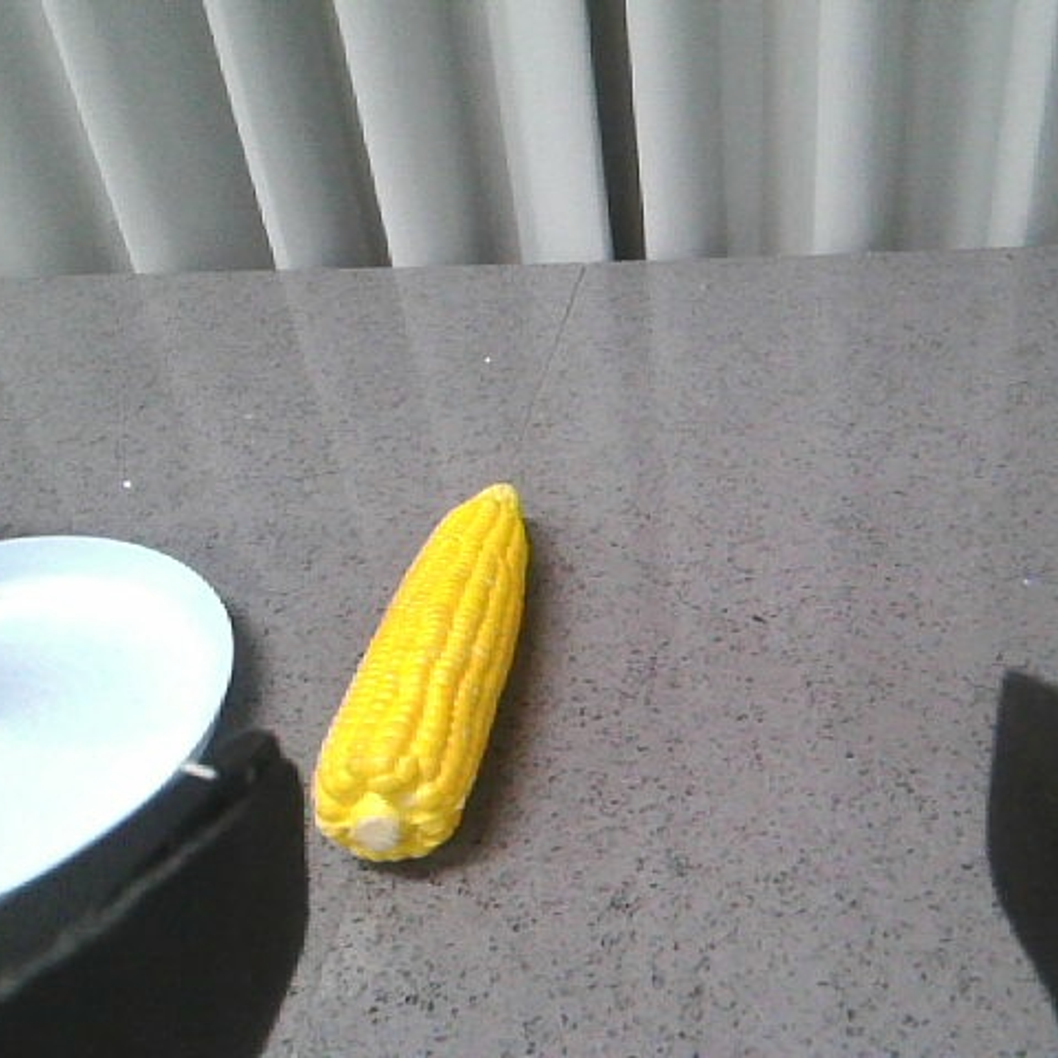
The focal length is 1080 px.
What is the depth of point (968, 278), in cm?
66.2
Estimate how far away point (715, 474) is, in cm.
51.0
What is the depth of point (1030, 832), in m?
0.108
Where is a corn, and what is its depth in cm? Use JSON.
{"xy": [406, 739], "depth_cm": 32.3}
